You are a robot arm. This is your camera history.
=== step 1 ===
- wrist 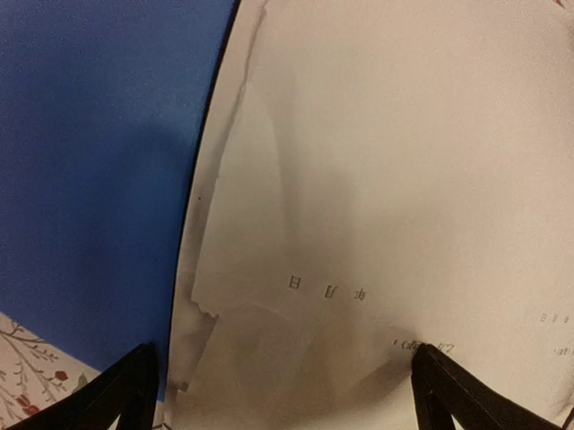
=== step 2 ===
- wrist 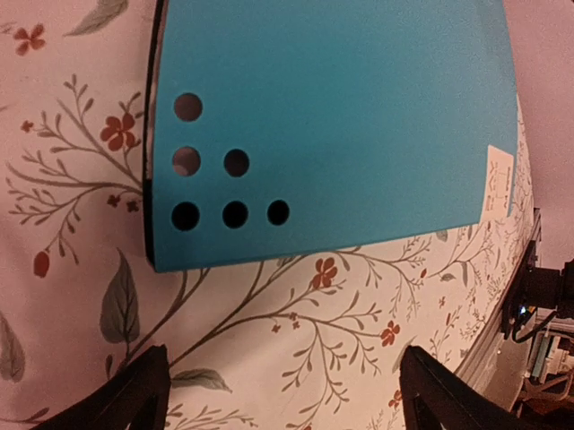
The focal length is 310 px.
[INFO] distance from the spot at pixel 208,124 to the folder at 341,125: 49 mm
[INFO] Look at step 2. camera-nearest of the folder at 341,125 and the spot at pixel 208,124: the spot at pixel 208,124
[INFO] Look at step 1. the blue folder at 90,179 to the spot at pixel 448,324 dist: 130 mm
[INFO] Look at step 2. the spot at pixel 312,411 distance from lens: 136 mm
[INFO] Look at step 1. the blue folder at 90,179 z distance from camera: 86 mm
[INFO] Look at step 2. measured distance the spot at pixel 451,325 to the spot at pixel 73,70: 296 mm
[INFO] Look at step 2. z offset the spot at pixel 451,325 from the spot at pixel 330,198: 117 mm
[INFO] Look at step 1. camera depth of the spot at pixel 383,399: 93 mm
